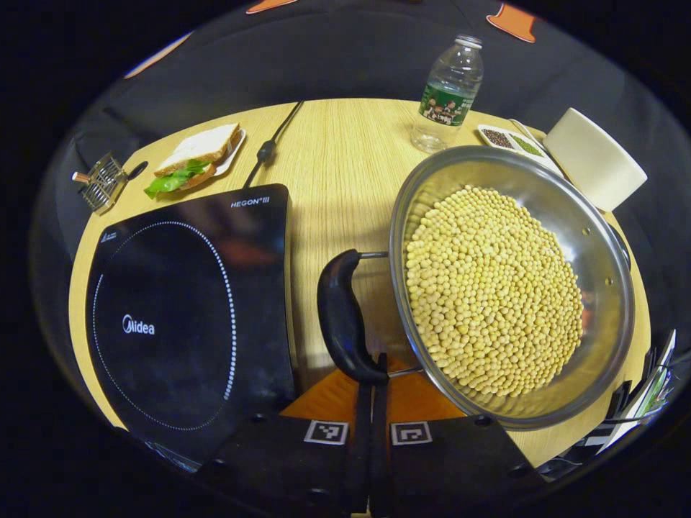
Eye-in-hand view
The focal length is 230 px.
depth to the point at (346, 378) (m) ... 0.11
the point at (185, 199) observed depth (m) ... 0.22
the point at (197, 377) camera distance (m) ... 0.10
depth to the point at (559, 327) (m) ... 0.13
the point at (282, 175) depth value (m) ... 0.23
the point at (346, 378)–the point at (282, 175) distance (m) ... 0.22
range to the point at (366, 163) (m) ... 0.23
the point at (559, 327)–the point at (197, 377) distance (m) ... 0.28
